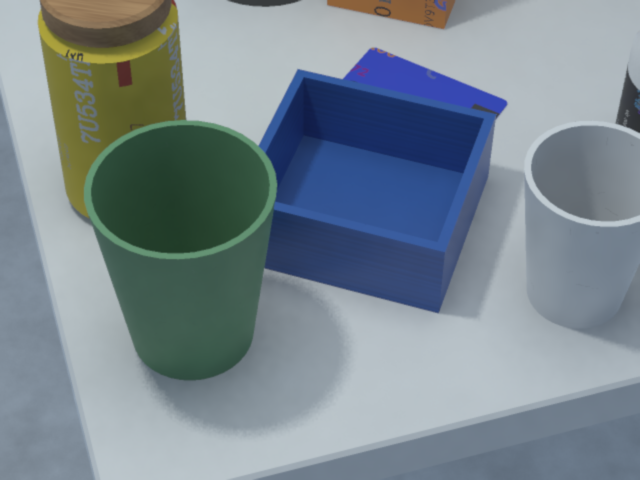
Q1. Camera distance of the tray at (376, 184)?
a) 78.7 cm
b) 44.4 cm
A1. a

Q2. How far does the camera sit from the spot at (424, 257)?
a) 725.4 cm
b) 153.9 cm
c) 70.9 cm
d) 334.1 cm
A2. c

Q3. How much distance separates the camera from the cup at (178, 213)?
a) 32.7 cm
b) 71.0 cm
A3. b

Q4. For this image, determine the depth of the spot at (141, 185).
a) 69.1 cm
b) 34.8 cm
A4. a

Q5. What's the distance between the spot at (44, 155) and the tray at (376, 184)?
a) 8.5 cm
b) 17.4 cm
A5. b

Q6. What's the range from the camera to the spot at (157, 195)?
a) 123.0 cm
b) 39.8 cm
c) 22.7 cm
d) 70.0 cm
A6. d

